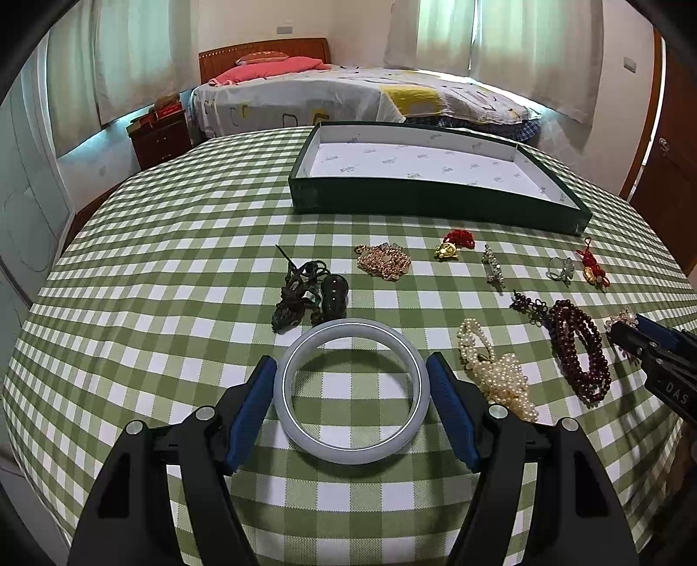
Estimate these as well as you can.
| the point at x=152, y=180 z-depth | 0.33 m |
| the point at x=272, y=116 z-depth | 0.82 m |
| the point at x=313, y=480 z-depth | 0.10 m |
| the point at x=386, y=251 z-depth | 0.19 m |
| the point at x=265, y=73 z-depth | 1.40 m |
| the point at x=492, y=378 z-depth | 0.12 m |
